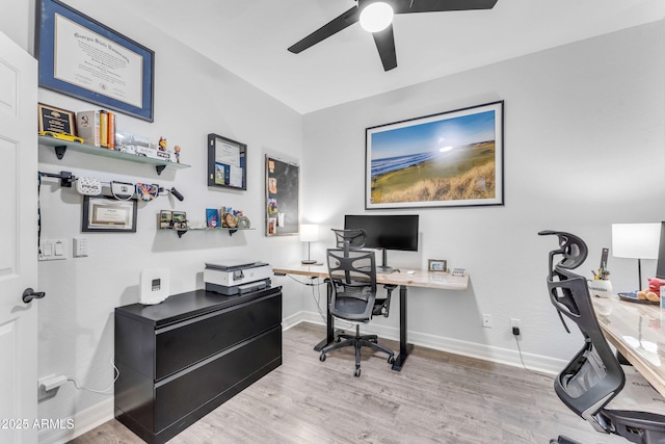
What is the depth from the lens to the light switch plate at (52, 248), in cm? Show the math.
Edges: (39, 249), (66, 249)
True size across the view ~ 15.2 cm
Size in the image = 66 - 39 = 27 px
Focal length ~ 270 px
Distance = focal length * true size / size in the image = 270 * 15.2 / 27 = 152.0 cm
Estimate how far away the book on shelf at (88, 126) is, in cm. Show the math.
Edges: (88, 110), (89, 144)
True size across the view ~ 20.3 cm
Size in the image = sqrt((89 - 88)**2 + (144 - 110)**2) = 34 px
Distance = focal length * true size / size in the image = 270 * 20.3 / 34 = 161.2 cm
